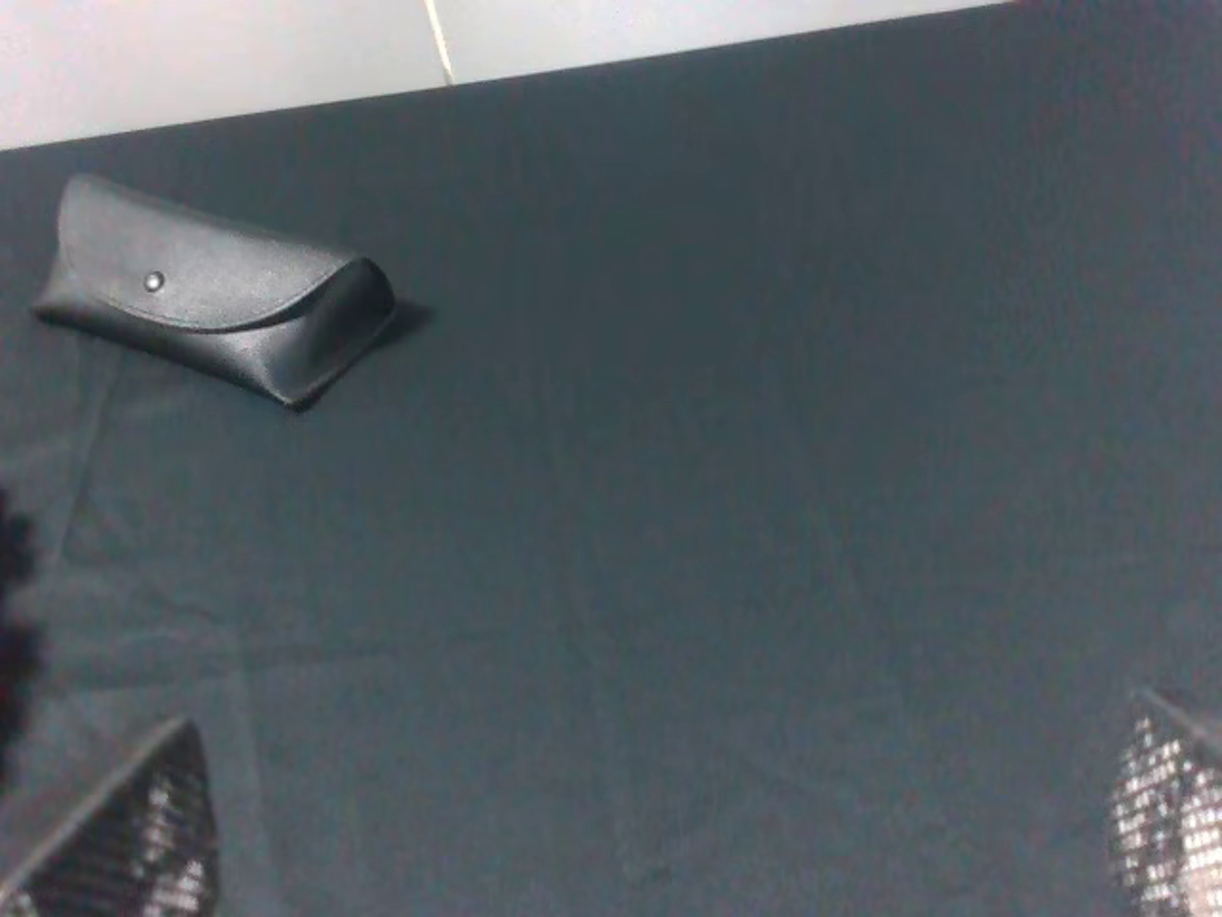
[request] In this picture, how far from the camera is the black flap case located at <210, 287>?
[reply] ~19.1 inches
[request] Estimate the actual length of the black flap case located at <210, 287>.
[reply] ~6.1 inches
[request] Not the length, the width: how wide is the black flap case located at <210, 287>?
[reply] ~2.5 inches
